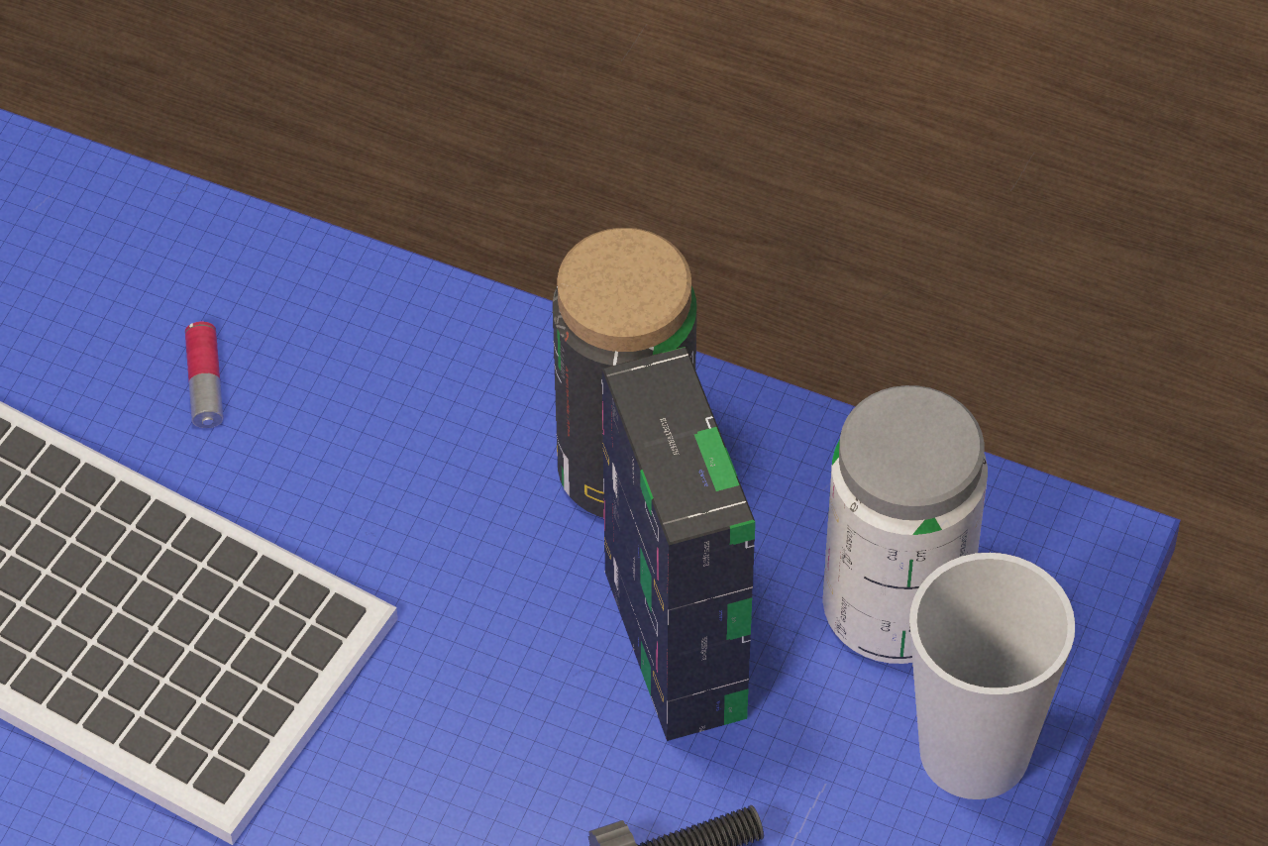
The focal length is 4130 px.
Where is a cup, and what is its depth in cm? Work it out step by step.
Location: (986, 646)
Opposite edges: (915, 681), (1063, 669)
Span in pixels = sqrt((1063 - 915)^2 + (681 - 669)^2) = 148 px
Physical span ≈ 6.2 cm
Distance from the camera = focal length * physical span / span in pixels = 4130 * 6.2 / 148 = 173.0 cm
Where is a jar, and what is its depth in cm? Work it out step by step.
Location: (898, 512)
Opposite edges: (828, 515), (979, 533)
Span in pixels = sqrt((979 - 828)^2 + (533 - 515)^2) = 152 px
Physical span ≈ 6.4 cm
Distance from the camera = focal length * physical span / span in pixels = 4130 * 6.4 / 152 = 173.9 cm
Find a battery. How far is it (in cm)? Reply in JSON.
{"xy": [203, 374], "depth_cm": 187.3}
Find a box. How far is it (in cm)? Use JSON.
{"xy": [677, 542], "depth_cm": 165.0}
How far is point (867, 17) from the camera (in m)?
2.873
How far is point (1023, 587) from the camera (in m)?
1.716
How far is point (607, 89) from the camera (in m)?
2.838
